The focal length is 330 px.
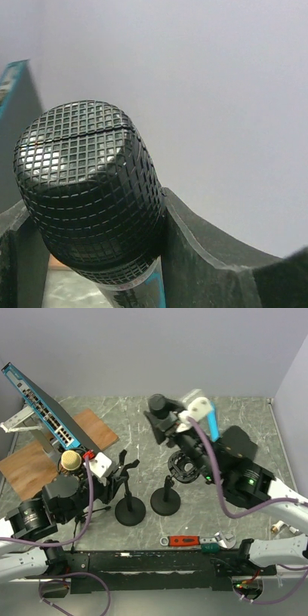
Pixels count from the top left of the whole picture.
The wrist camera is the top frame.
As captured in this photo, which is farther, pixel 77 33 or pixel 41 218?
pixel 77 33

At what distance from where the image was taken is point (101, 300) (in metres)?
0.622

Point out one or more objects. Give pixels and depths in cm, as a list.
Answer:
- microphone (89,190): 8.5 cm

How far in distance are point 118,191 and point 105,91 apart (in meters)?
0.740

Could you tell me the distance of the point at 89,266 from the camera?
0.102 m

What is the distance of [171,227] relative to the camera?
10.1 cm

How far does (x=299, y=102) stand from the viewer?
595mm

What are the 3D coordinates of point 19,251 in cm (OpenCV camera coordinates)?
(-3.9, 2.8, 9.0)

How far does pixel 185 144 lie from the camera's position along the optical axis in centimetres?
74.3

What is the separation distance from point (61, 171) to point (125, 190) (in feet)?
0.061

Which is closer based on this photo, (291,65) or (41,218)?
(41,218)

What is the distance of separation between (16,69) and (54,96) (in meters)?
0.245

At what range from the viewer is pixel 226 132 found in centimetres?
68.4

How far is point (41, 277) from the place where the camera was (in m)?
0.114

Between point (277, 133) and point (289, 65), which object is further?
point (277, 133)

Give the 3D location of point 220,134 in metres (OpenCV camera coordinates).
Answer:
(0.133, -0.040, 0.692)

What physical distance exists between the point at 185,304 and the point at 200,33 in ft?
2.041

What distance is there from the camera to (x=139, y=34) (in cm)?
70.0
